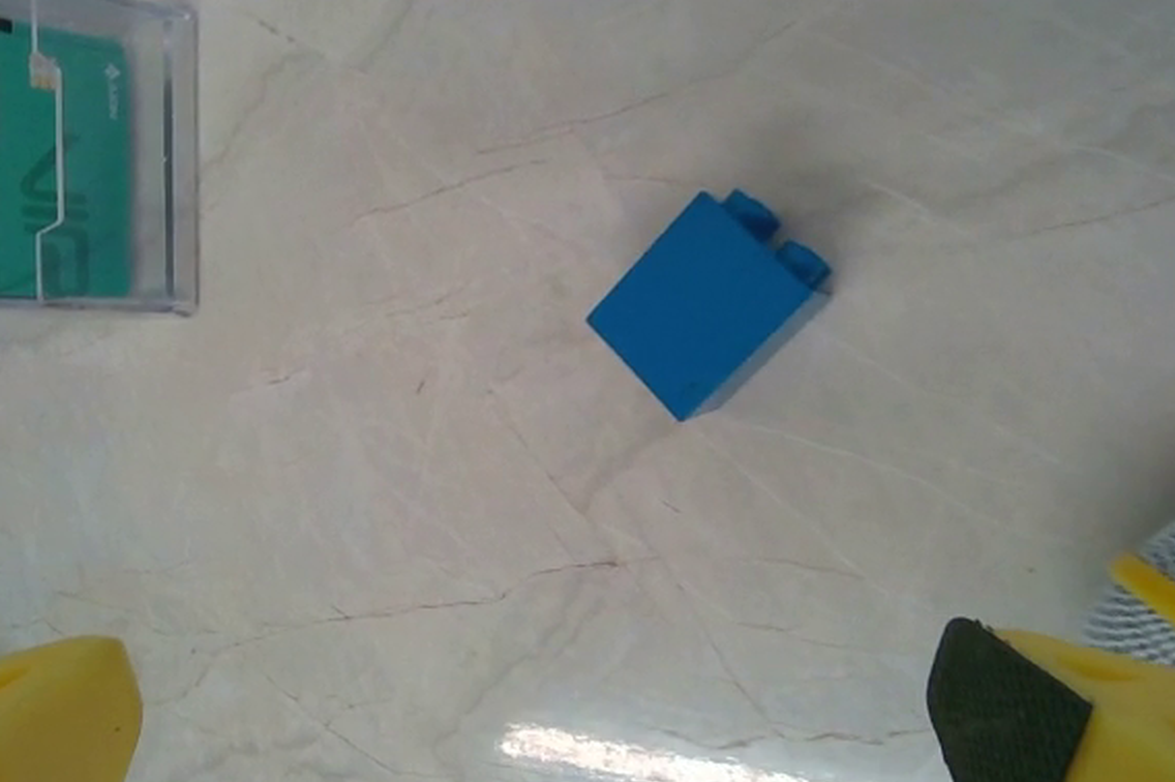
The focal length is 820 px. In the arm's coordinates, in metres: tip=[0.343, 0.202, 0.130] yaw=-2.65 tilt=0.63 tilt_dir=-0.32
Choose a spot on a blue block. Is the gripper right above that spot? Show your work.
Blue block: pixel (706, 305)
Going straight down, the gripper lands at: (757, 503)
Error right in the image ≈ -0.003 m
Error up in the image ≈ 0.047 m
Image right, in the arm's axes = (cos(yaw), sin(yaw)) = (cos(-2.65), sin(-2.65)) = (-0.882, -0.472)
Image up, in the arm's axes = (-sin(yaw), cos(yaw)) = (0.472, -0.882)
Move = error right * image right + error up * image up = -0.003 * (-0.882, -0.472) + 0.047 * (0.472, -0.882) = (0.025, -0.040) m
Target = tip + move = (0.343, 0.202) + (0.025, -0.040) = (0.368, 0.162) m
Length of the move = sqrt(0.025^2 + (-0.040)^2) = 0.047 m
Lined up (within 0.02 m)? 0.047 >= 0.02, so no
